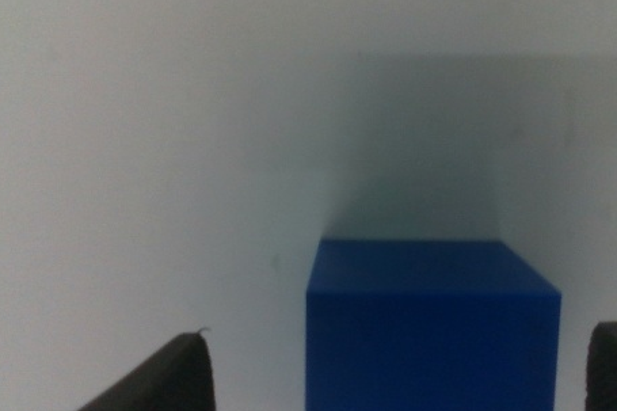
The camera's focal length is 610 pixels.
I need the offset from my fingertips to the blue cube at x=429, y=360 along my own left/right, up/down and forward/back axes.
right: 0.6 centimeters; up: 0.1 centimeters; forward: 0.4 centimeters
